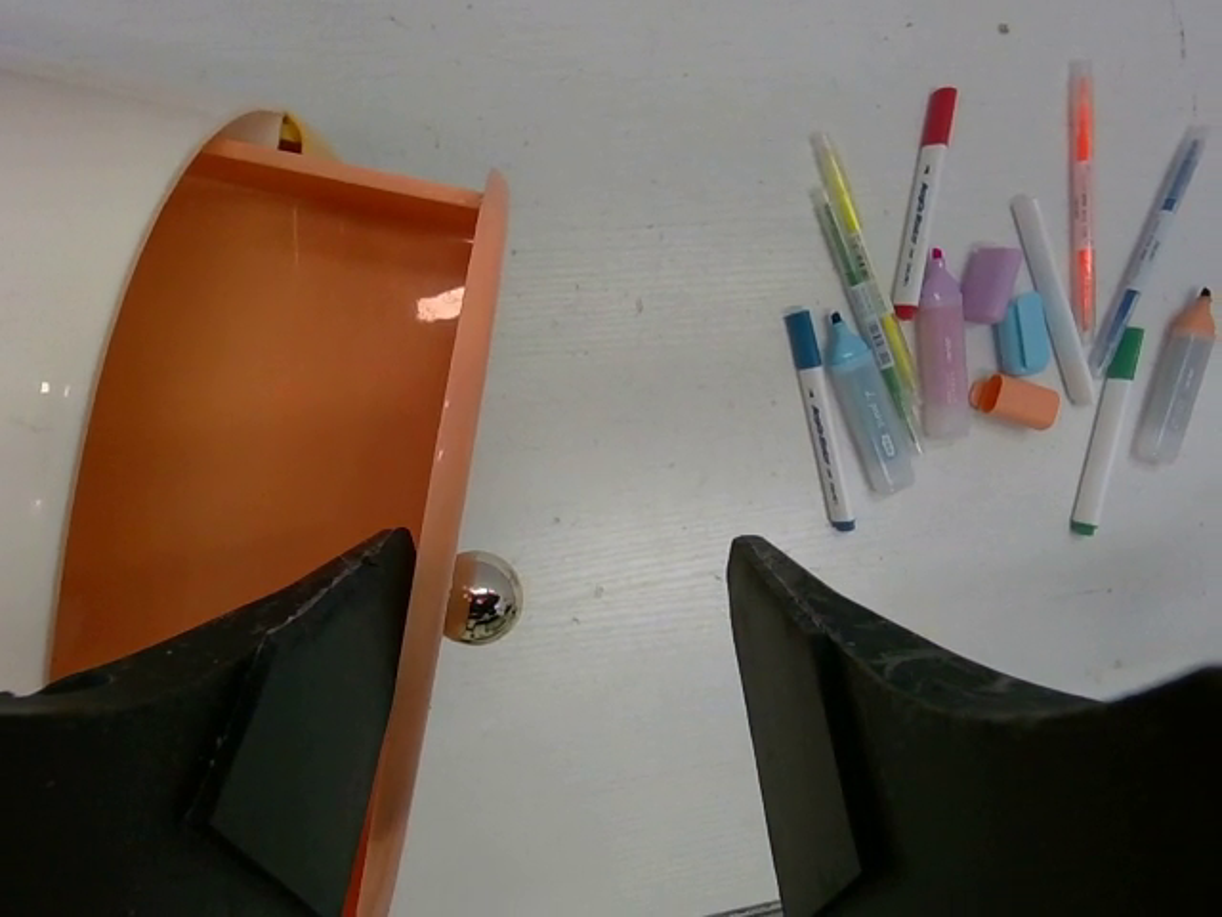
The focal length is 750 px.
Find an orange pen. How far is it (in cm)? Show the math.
Pixel: (1079, 71)
Opposite edges: (1081, 62), (1084, 339)
Apparent size = sqrt((1084 - 1081)**2 + (339 - 62)**2) = 277 px
Real size ~ 15.2 cm
Distance = focal length * real size / apparent size = 750 * 15.2 / 277 = 41.2 cm
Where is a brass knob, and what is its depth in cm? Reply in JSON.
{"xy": [493, 616], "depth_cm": 17.9}
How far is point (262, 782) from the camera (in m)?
0.085
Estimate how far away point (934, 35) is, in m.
0.397
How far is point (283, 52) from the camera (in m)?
0.349
